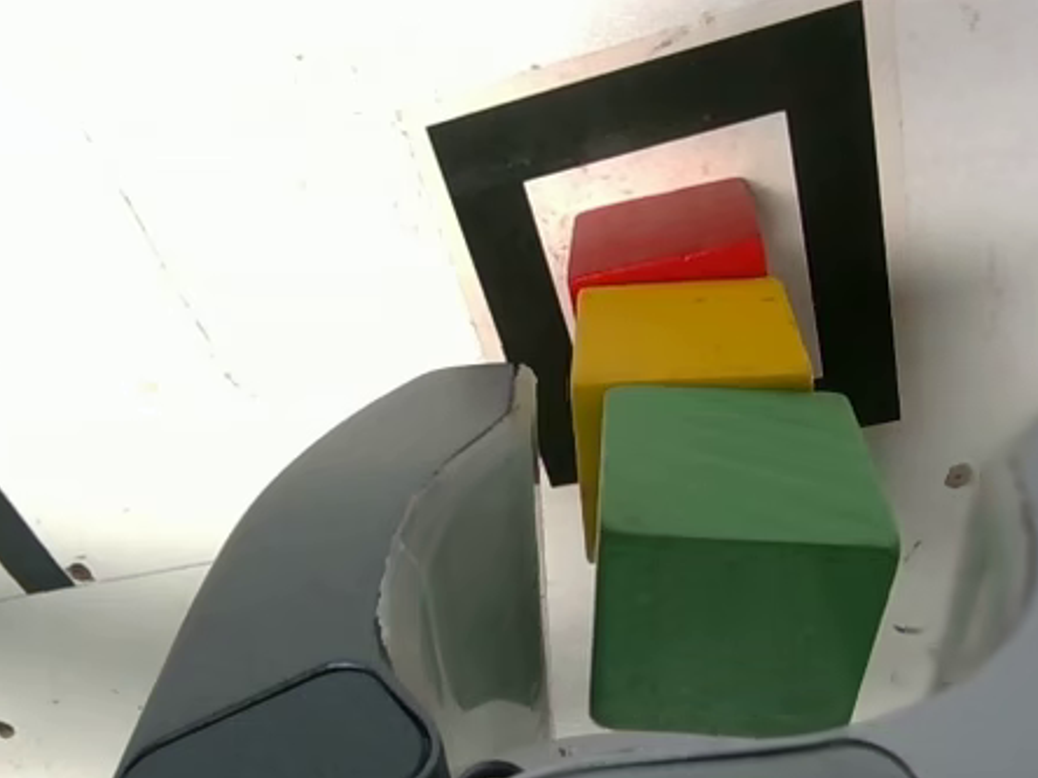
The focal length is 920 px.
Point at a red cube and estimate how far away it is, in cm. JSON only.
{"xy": [688, 234], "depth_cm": 19.1}
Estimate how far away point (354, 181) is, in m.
0.220
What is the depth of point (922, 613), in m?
0.280
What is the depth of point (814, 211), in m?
0.214
